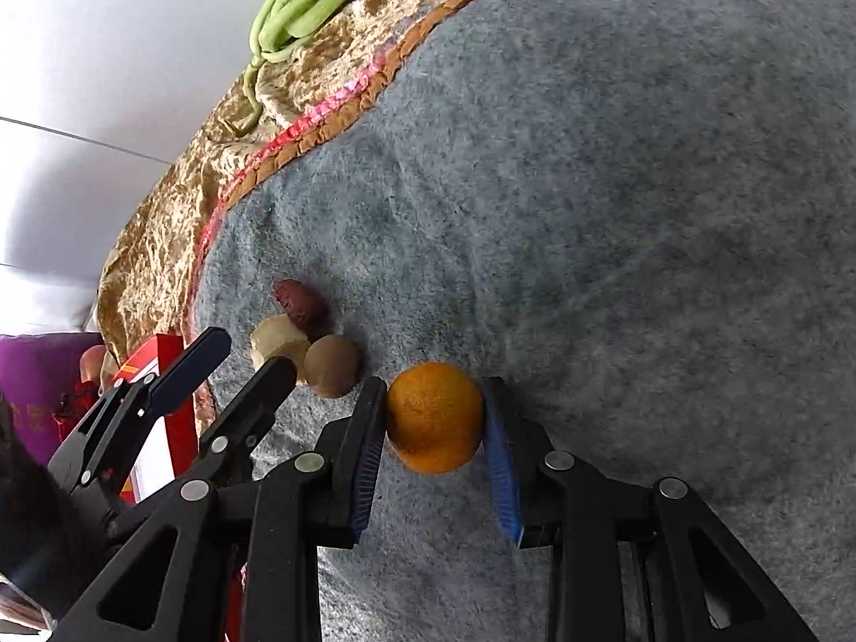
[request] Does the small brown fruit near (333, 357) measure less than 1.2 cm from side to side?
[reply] Nope
